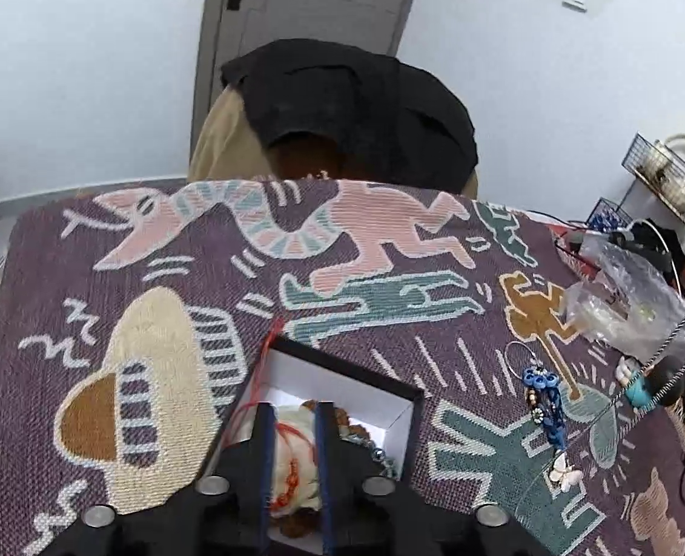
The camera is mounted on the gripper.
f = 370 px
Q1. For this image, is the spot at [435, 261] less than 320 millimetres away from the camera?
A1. Nope

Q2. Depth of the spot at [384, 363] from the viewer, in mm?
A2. Approximately 299 millimetres

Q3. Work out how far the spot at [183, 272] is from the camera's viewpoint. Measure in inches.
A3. Approximately 12.2 inches

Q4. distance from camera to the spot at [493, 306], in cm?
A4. Approximately 40.2 centimetres

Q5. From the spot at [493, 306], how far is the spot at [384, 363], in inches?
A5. Approximately 7.0 inches

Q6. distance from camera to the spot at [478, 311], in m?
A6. Approximately 0.386 metres

